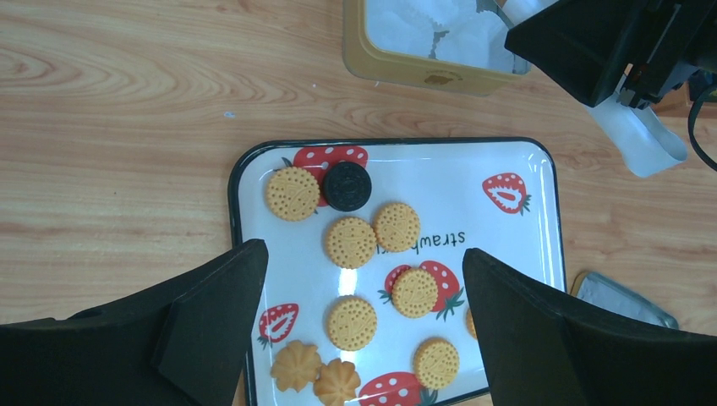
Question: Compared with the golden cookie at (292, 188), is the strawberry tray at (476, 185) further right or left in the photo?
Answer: right

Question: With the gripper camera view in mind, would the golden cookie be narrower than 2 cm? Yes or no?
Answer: no

